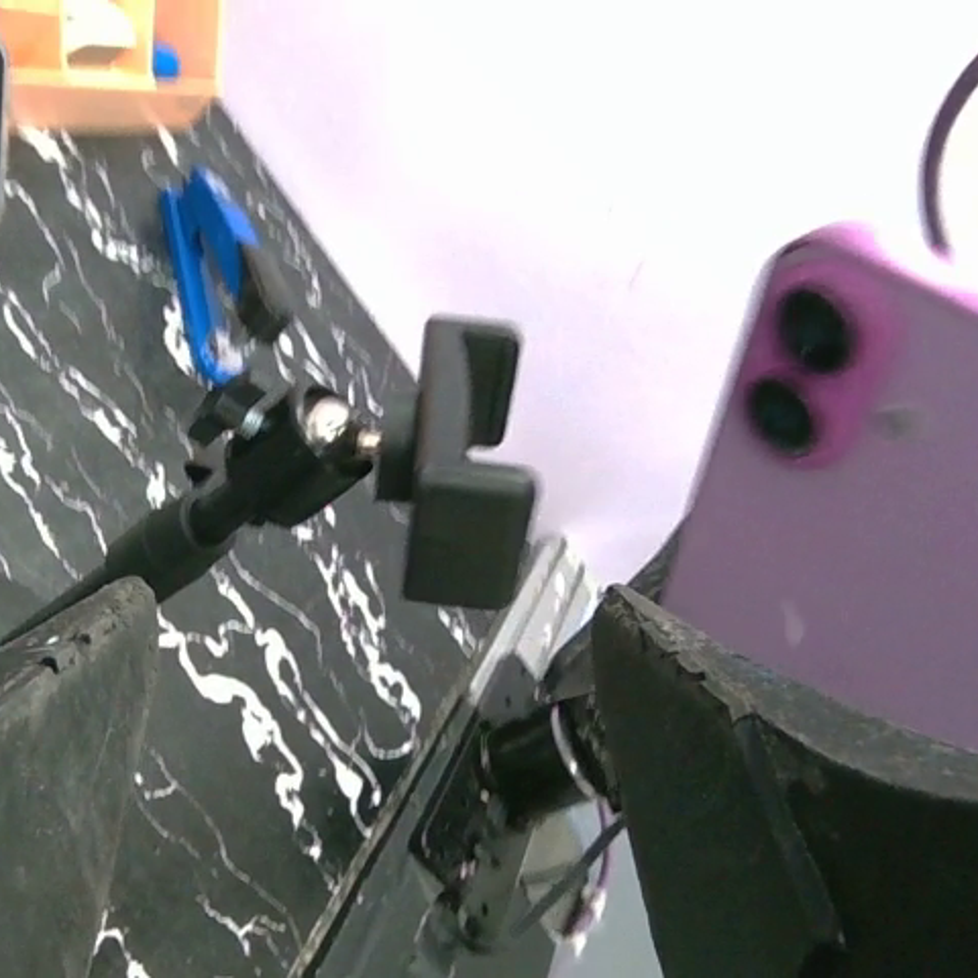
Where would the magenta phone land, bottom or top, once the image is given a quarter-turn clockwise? bottom
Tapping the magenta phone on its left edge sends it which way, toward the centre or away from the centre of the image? away from the centre
